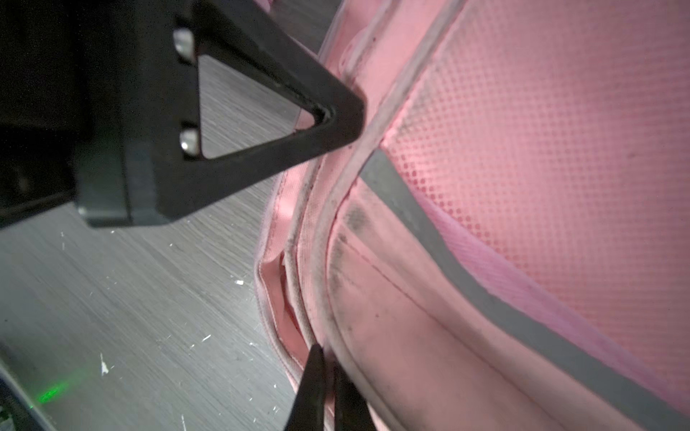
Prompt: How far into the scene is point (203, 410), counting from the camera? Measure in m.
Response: 0.210 meters

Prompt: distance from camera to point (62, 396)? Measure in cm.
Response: 25.7 centimeters

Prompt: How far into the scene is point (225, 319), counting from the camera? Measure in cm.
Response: 20.0 centimeters

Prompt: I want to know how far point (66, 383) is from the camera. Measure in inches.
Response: 10.0 inches

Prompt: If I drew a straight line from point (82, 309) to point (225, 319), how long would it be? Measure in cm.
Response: 16.8 centimeters

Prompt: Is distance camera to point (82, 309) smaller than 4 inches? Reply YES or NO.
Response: NO

